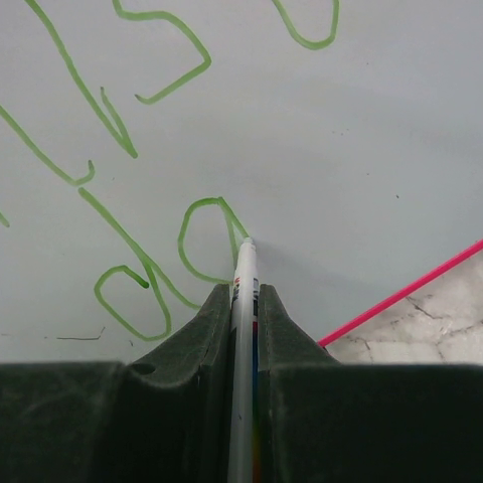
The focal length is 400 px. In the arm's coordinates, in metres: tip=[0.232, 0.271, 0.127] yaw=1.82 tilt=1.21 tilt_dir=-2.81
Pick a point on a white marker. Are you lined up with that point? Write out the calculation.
White marker: pixel (247, 286)
Spot straight below the gripper: (248, 296)
Error right in the image ≈ 0.002 m
Error up in the image ≈ 0.003 m
Image right, in the arm's axes = (cos(yaw), sin(yaw)) = (cos(1.82), sin(1.82)) = (-0.247, 0.969)
Image up, in the arm's axes = (-sin(yaw), cos(yaw)) = (-0.969, -0.247)
Move = error right × image right + error up × image up = 0.002 × (-0.247, 0.969) + 0.003 × (-0.969, -0.247) = (-0.003, 0.001) m
Target = tip + move = (0.232, 0.271) + (-0.003, 0.001) = (0.229, 0.272) m
Length of the move = √((-0.003)² + 0.001²) = 0.003 m
Lined up (within 0.02 m)? 0.003 < 0.02, so yes
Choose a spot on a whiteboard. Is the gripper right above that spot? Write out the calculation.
Whiteboard: pixel (124, 136)
Spot straight below the gripper: (248, 296)
Error right in the image ≈ -0.046 m
Error up in the image ≈ 0.063 m
Image right, in the arm's axes = (cos(yaw), sin(yaw)) = (cos(1.82), sin(1.82)) = (-0.247, 0.969)
Image up, in the arm's axes = (-sin(yaw), cos(yaw)) = (-0.969, -0.247)
Move = error right × image right + error up × image up = -0.046 × (-0.247, 0.969) + 0.063 × (-0.969, -0.247) = (-0.050, -0.060) m
Target = tip + move = (0.232, 0.271) + (-0.050, -0.060) = (0.182, 0.211) m
Length of the move = √((-0.050)² + (-0.060)²) = 0.078 m
Lined up (within 0.02 m)? 0.078 ≥ 0.02, so no
